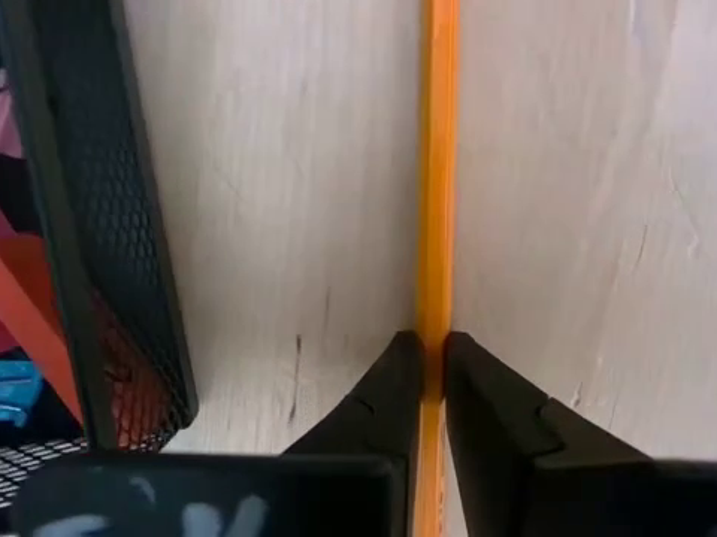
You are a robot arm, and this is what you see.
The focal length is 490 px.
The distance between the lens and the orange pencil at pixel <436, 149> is 3.5 inches.
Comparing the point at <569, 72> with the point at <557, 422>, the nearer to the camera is the point at <557, 422>.
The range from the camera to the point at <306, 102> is 3.5 inches.
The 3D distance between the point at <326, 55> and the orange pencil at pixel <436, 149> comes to 1.0 inches.
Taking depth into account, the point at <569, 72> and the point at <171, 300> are 3.4 inches apart.
